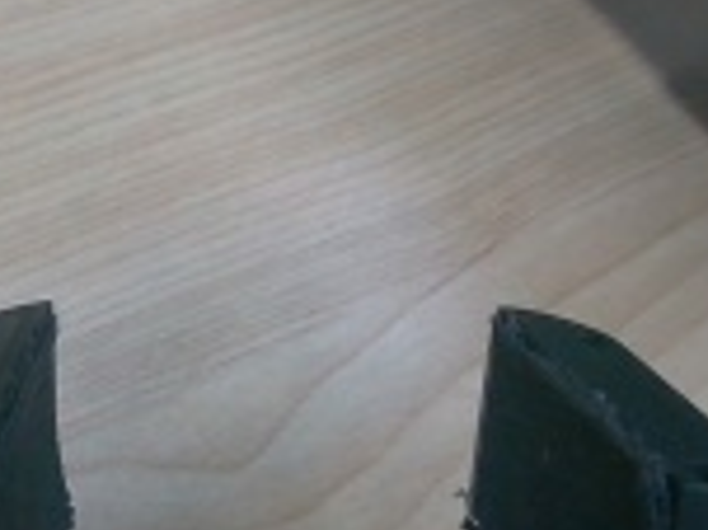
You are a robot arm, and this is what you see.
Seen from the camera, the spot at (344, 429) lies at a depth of 6.2 in.
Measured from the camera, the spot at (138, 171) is 6.9 in away.
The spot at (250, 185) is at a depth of 7.0 in.
